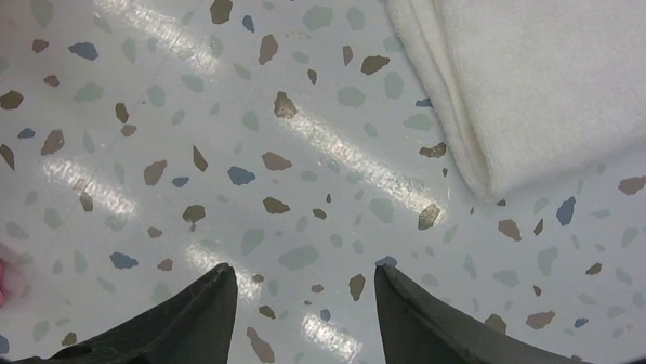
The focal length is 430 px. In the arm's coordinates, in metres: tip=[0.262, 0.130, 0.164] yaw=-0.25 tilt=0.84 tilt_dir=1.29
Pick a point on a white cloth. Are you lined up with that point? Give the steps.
White cloth: at (524, 46)
Where the gripper would land if lowered vertically: (298, 239)
Gap right in the image ≈ 0.143 m
Gap up in the image ≈ 0.125 m
Image right, in the arm's axes = (cos(yaw), sin(yaw)) = (cos(-0.25), sin(-0.25)) = (0.969, -0.247)
Image up, in the arm's axes = (-sin(yaw), cos(yaw)) = (0.247, 0.969)
Move = gap right × image right + gap up × image up = 0.143 × (0.969, -0.247) + 0.125 × (0.247, 0.969) = (0.169, 0.086) m
New position = tip + move = (0.262, 0.130) + (0.169, 0.086) = (0.431, 0.216) m
Distance to move = √(0.169² + 0.086²) = 0.190 m
Lined up (within 0.02 m)? 0.190 ≥ 0.02, so no
